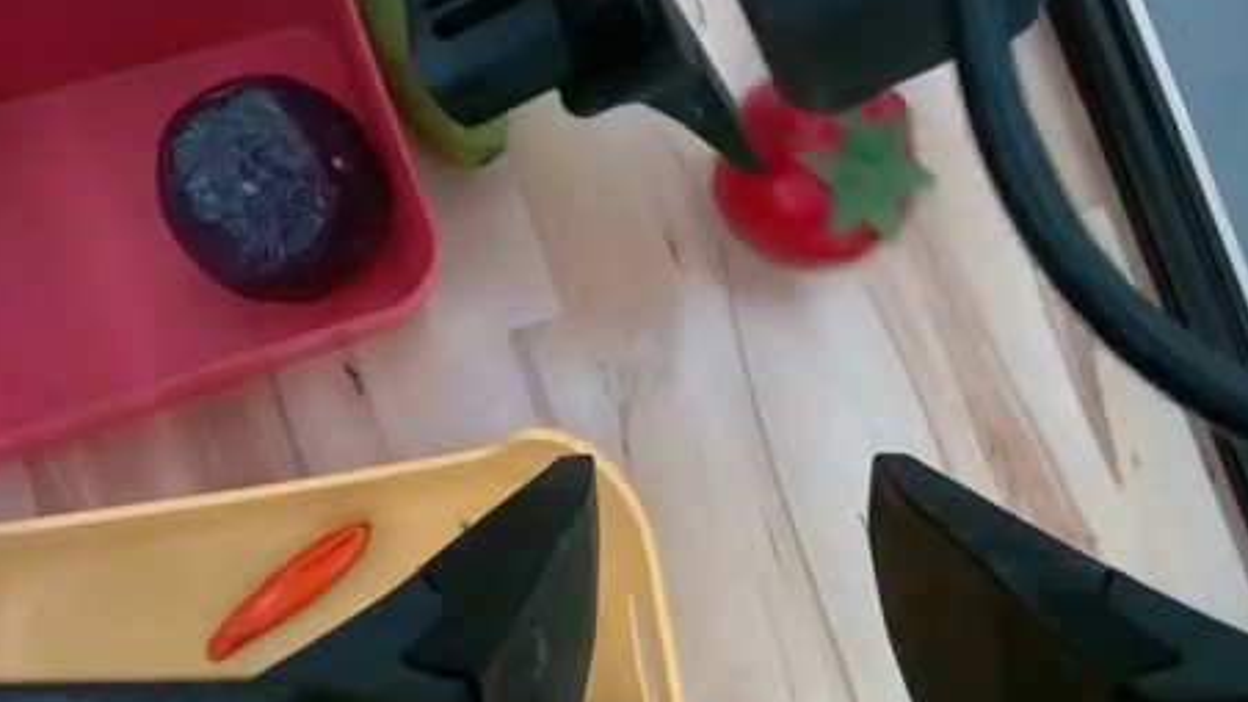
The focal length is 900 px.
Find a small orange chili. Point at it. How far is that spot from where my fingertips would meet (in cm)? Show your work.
Where the fingertips would meet: pixel (739, 497), depth ≈ 10.9 cm
Small orange chili: pixel (296, 590), depth ≈ 27.2 cm
Forward = object depth − fingertip depth = 27.2 − 10.9 = 16.3 cm
Right of the fingertips ≈ -11.9 cm
Down from the fingertips ≈ 5.6 cm
Total distance = √(forward² + right² + down²) = √(16.3² + (-11.9)² + 5.6²) = 20.9 cm
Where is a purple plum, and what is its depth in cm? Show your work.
Pixel: (269, 186)
Edges: (216, 90), (331, 291)
Apparent size = √((331 − 216)² + (291 − 90)²) = 232 px
Actual size ≈ 6.4 cm
Distance = focal length × actual size / apparent size = 900 × 6.4 / 232 = 24.8 cm
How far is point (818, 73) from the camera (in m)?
0.14
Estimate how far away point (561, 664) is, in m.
0.08
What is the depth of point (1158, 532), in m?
0.34
